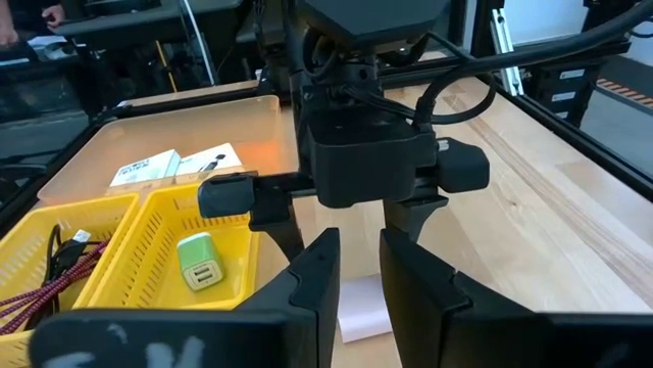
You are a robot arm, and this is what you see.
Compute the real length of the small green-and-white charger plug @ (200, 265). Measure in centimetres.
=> 4.5 centimetres.
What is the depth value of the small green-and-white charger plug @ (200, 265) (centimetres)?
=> 27.8 centimetres.
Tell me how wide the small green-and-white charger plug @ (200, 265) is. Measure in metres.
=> 0.032 metres.
